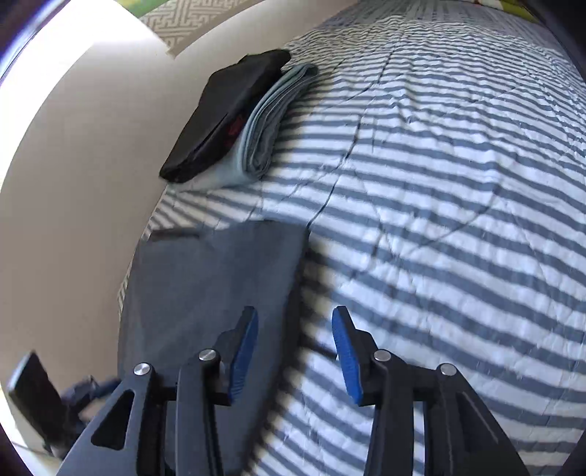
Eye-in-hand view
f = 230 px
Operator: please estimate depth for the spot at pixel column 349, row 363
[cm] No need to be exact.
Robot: Around 8 centimetres
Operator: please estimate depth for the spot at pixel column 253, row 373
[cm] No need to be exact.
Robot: Around 14 centimetres
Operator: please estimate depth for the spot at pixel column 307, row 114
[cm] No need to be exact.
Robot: Around 24 centimetres
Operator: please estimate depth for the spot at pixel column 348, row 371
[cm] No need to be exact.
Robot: Around 8 centimetres
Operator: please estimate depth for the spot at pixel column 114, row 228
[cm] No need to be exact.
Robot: Around 42 centimetres
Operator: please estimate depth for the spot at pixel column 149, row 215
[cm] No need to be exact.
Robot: Around 48 centimetres
